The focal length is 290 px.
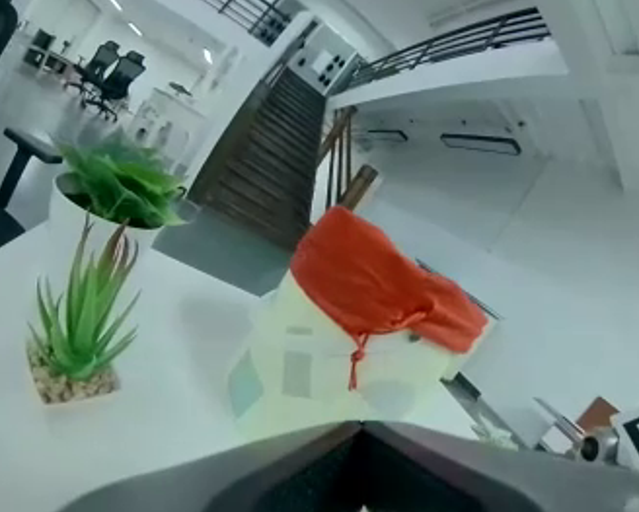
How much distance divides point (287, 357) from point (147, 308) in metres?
0.189

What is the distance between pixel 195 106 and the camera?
2.574 meters

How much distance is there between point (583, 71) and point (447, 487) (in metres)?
2.314

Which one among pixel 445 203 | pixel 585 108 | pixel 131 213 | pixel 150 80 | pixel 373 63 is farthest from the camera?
pixel 373 63

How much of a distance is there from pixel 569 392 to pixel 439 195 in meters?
2.576

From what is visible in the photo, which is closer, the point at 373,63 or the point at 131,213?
the point at 131,213

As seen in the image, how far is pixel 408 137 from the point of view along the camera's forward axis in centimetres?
417.9

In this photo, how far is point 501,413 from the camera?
189.6 cm

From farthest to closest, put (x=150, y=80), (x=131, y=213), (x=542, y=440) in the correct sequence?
(x=150, y=80) > (x=542, y=440) > (x=131, y=213)

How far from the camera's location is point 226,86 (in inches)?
103.54

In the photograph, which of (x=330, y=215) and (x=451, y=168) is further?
(x=451, y=168)

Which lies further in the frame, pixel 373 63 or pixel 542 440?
pixel 373 63

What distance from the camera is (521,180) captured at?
262.0 centimetres

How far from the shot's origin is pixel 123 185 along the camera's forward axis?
0.666 feet

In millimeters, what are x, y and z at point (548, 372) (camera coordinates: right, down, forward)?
(1752, 894, 1761)

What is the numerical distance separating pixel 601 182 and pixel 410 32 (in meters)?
4.319

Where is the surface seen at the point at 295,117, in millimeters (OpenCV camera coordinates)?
(-394, -2087, 4271)

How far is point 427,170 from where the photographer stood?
12.365 ft

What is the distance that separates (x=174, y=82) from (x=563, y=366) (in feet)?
19.553

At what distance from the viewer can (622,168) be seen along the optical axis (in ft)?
5.255

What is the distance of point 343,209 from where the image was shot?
0.222 meters

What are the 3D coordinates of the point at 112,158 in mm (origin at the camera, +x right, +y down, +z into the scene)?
(-195, -92, 247)

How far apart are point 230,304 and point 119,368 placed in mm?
212
